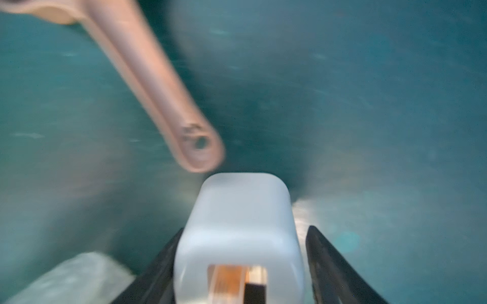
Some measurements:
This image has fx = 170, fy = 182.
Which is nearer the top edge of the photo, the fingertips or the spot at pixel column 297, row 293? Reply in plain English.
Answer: The fingertips are closer to the top edge than the spot at pixel column 297, row 293.
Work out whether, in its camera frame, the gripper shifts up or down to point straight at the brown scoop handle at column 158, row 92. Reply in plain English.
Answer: Looks like up.
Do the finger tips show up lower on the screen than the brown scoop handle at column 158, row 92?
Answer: Yes.
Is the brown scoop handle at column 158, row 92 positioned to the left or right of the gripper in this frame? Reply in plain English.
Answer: left
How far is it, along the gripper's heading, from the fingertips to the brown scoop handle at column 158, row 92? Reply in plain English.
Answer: Roughly 2.3cm ahead of the tips.
